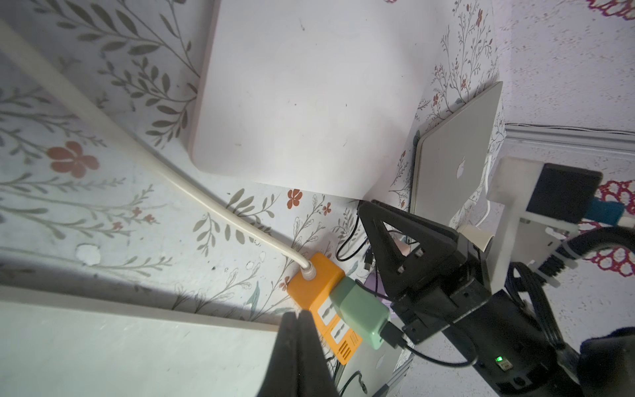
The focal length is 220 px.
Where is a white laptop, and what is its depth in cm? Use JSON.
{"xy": [453, 146], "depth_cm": 32.5}
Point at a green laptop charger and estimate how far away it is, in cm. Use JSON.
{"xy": [360, 309], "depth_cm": 17.3}
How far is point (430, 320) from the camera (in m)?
0.165
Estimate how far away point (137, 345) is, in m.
0.118
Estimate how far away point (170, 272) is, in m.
0.125
